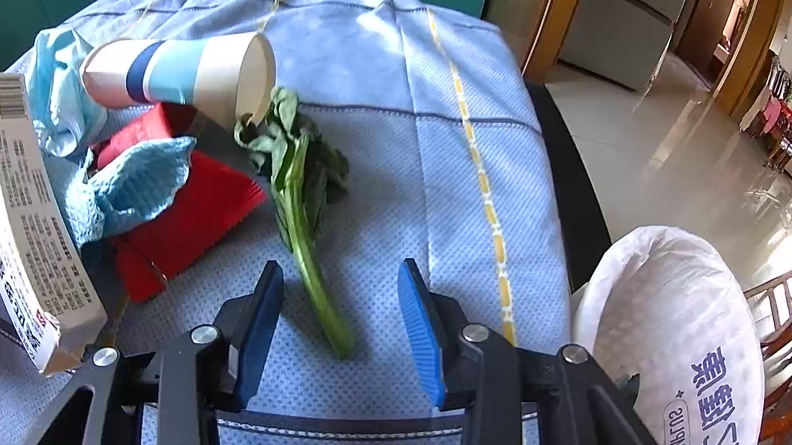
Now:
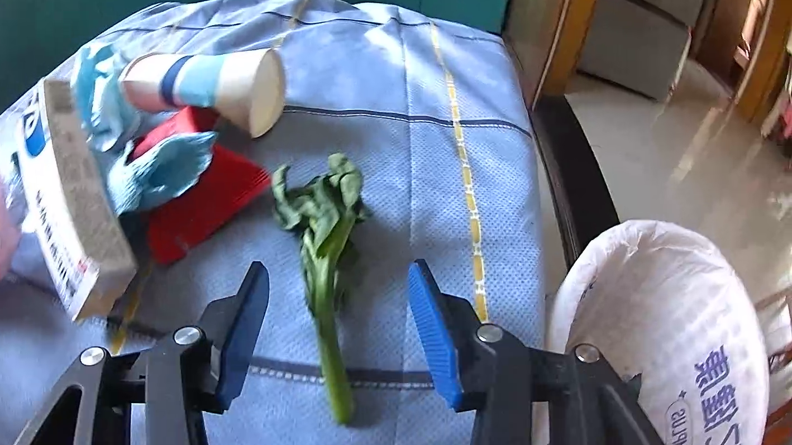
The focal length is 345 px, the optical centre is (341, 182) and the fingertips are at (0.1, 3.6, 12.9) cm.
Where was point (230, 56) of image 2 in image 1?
[211, 40]
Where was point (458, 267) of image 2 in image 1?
[484, 293]
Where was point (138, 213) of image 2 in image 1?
[103, 242]
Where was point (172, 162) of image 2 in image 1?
[142, 176]
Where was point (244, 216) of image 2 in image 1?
[233, 239]
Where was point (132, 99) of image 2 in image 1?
[96, 94]
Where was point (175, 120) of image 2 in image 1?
[145, 120]
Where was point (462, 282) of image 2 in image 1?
[488, 309]
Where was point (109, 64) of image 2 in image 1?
[69, 52]
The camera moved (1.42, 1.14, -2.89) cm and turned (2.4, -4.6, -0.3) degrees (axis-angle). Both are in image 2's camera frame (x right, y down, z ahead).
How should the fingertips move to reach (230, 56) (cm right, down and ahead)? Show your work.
Match in image 1: (211, 40)
Lens distortion: too large to triangulate
Depth by eye ~ 17.5 cm
Right of the camera ~ -6.1 cm
Down from the camera ~ -7.0 cm
Offset = (right, down, depth) - fingertips = (-6.1, -7.0, 17.5) - (0.1, 3.6, 12.9) = (-6.2, -10.6, 4.6) cm
Would closing now pinch that exact spot? no
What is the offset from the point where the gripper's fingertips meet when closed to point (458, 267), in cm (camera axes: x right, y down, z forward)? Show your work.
Match in image 1: (484, 293)
Lens distortion: too large to triangulate
Depth by eye ~ 14.9 cm
Right of the camera ~ 5.4 cm
Down from the camera ~ 3.9 cm
Offset = (right, down, depth) - fingertips = (5.4, 3.9, 14.9) - (0.1, 3.6, 12.9) = (5.3, 0.3, 2.0) cm
Would closing now pinch that exact spot? no
